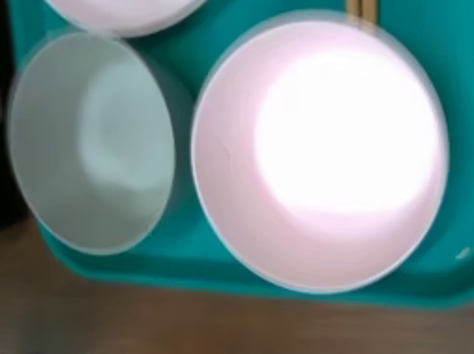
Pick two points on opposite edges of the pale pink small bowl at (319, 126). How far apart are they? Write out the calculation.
Physical size ≈ 12.1 cm
Edges: (319, 15), (319, 293)
Apparent size = 293 − 15 = 278 px
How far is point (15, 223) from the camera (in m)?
0.43
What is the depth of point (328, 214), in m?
0.31
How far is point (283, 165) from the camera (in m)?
0.31
